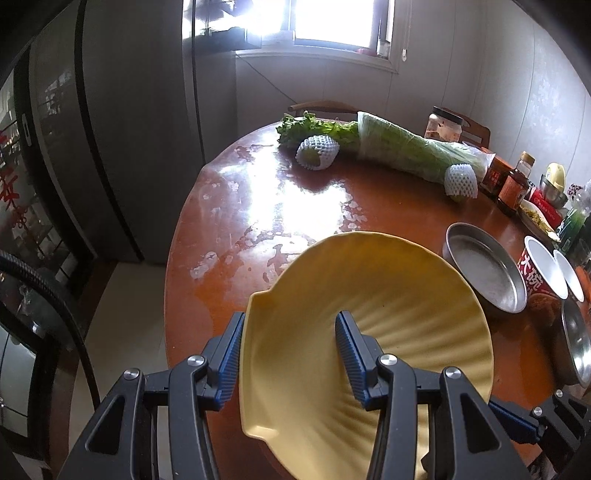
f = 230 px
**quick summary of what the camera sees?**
Black gripper fingers at a yellow shell-shaped plate on a glossy reddish-brown table, with wrapped greens, metal bowls, cups and jars behind it and a window at the back.

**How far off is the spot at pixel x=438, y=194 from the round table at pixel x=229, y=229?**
Roughly 34.0cm in a straight line.

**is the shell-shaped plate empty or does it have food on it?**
The shell-shaped plate is empty.

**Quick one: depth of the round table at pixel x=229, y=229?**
It's roughly 22.7cm from the lens.

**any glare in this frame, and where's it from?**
Yes, bright window light reflecting off the tabletop.

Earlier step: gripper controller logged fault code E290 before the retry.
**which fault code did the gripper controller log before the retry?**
E290

